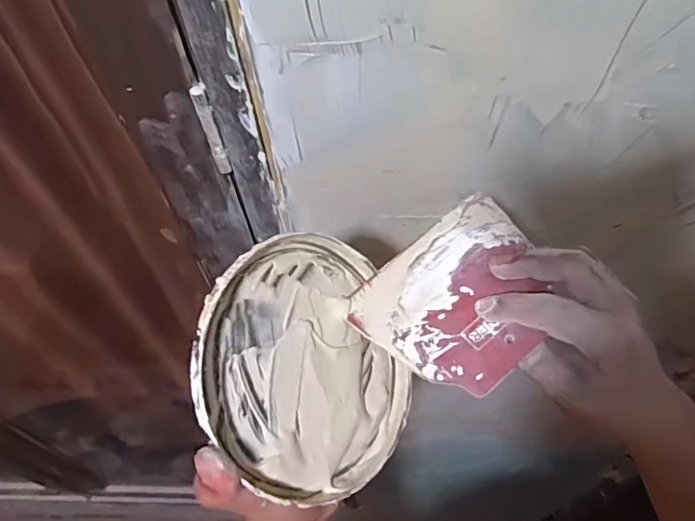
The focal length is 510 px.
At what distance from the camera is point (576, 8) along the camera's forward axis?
1.039 ft

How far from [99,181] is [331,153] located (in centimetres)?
57.0

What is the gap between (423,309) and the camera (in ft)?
1.034

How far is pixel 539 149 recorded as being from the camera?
405 millimetres

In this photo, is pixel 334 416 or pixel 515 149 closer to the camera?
pixel 334 416

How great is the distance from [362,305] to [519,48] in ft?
0.674

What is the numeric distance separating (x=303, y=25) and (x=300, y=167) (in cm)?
12.8

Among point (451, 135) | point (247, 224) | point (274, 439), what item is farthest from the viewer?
point (247, 224)

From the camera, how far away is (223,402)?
0.270 meters

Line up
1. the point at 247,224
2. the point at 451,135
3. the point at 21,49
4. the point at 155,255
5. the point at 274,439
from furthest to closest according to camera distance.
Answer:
the point at 155,255 > the point at 21,49 > the point at 247,224 > the point at 451,135 > the point at 274,439

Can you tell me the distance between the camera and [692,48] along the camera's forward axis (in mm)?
329

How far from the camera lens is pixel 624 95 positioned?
0.366 metres

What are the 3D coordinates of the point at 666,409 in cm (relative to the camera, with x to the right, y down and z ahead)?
(19.9, 9.3, 30.5)

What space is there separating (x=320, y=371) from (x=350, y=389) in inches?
0.97

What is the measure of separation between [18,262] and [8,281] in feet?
0.148

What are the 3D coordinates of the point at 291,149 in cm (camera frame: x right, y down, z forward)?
(-4.6, -9.3, 43.6)

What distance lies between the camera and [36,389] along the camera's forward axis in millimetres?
1278

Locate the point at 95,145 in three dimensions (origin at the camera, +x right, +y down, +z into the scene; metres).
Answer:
(-0.375, -0.173, 0.809)

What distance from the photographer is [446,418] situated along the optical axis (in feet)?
4.711

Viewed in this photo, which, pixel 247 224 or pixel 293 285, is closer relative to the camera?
pixel 293 285

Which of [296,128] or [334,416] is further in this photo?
[296,128]

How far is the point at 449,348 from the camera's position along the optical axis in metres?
0.298

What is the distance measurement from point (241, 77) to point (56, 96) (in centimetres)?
47.7
